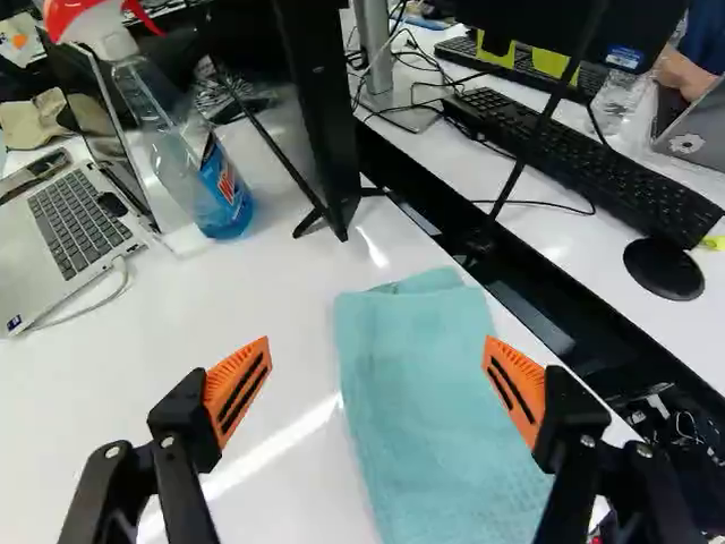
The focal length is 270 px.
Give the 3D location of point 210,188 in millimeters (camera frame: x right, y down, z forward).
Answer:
(-200, -115, 330)

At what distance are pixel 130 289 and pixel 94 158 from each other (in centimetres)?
34.7

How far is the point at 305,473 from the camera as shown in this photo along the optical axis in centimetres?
24.2

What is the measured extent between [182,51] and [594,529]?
1.06 meters

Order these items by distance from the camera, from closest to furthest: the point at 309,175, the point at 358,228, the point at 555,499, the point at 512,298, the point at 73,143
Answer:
1. the point at 555,499
2. the point at 309,175
3. the point at 512,298
4. the point at 358,228
5. the point at 73,143

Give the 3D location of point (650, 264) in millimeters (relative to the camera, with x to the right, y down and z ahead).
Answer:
(339, -21, 324)

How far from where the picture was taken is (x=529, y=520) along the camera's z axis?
20.4 centimetres

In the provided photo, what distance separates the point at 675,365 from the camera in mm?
271

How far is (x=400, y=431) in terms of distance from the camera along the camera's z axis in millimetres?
242

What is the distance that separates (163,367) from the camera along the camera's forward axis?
11.83 inches

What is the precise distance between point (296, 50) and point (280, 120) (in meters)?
0.13

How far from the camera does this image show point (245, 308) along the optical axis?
0.33 metres

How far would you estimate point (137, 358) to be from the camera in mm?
308

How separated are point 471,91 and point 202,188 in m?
0.52

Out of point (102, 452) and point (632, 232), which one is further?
point (632, 232)

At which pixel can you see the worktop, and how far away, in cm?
(266, 305), 33.5 cm

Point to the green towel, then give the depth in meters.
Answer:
[419, 385], 0.260 meters

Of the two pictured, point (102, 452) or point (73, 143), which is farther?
point (73, 143)

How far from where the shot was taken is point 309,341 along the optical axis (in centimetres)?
30.8
